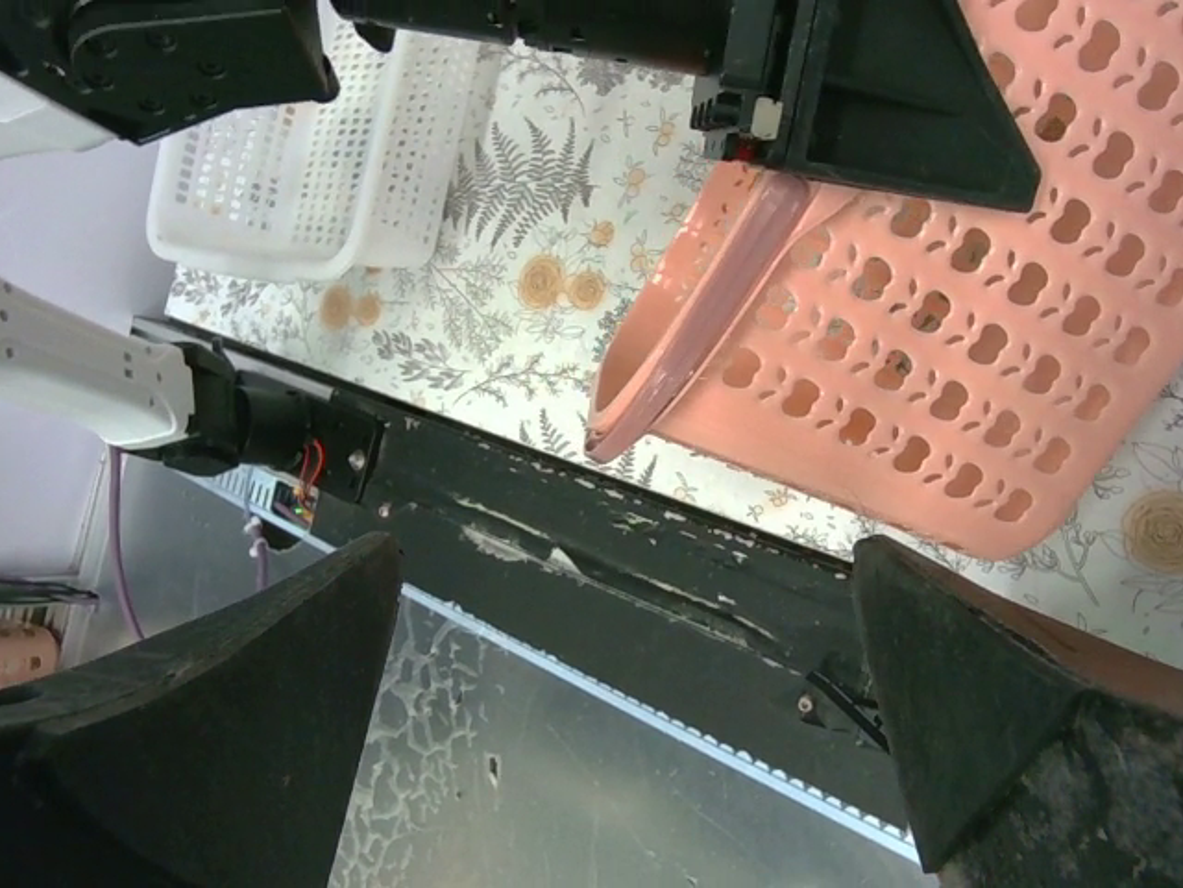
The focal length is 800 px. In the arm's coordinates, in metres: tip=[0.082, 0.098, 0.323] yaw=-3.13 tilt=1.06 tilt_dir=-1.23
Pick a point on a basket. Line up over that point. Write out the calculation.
Basket: pixel (934, 374)
Spot straight below the gripper: (933, 538)
Error right in the picture ≈ 0.031 m
Error up in the picture ≈ 0.057 m
Picture right, in the arm's axes = (cos(yaw), sin(yaw)) = (cos(-3.13), sin(-3.13)) = (-1.000, -0.012)
Picture up, in the arm's axes = (-sin(yaw), cos(yaw)) = (0.012, -1.000)
Move = error right × picture right + error up × picture up = 0.031 × (-1.000, -0.012) + 0.057 × (0.012, -1.000) = (-0.030, -0.057) m
Target = tip + move = (0.082, 0.098) + (-0.030, -0.057) = (0.052, 0.041) m
Length of the move = √((-0.030)² + (-0.057)²) = 0.064 m
Lined up before the move (within 0.02 m)? 0.064 ≥ 0.02, so no
